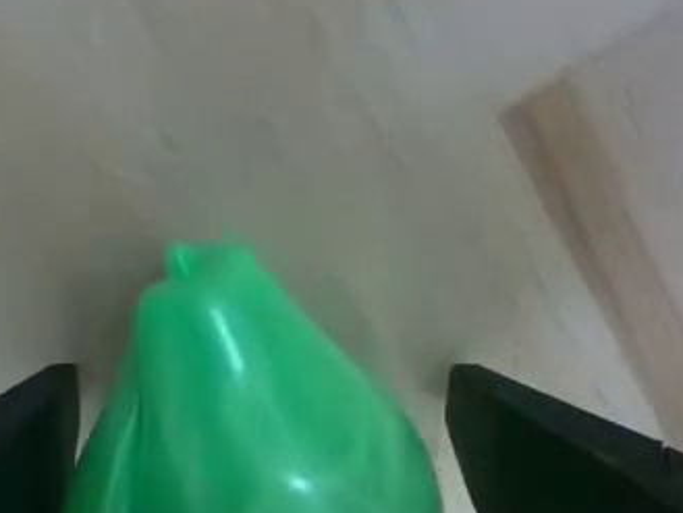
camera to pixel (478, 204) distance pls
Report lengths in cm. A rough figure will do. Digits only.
11
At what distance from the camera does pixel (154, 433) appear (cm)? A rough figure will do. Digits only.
8
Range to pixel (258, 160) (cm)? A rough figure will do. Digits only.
10
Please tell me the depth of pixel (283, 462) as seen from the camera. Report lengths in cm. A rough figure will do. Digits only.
8
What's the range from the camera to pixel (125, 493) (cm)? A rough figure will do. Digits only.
8
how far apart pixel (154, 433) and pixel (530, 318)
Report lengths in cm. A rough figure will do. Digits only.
7
